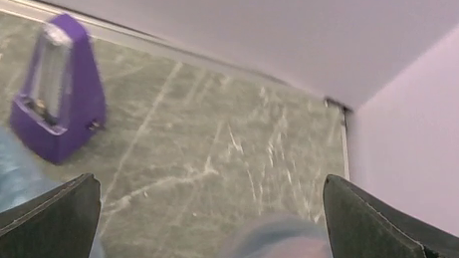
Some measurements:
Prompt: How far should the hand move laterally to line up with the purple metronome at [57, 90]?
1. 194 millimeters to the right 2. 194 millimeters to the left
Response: 2

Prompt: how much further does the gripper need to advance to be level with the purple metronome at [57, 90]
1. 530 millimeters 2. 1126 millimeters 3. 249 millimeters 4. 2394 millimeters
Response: 3

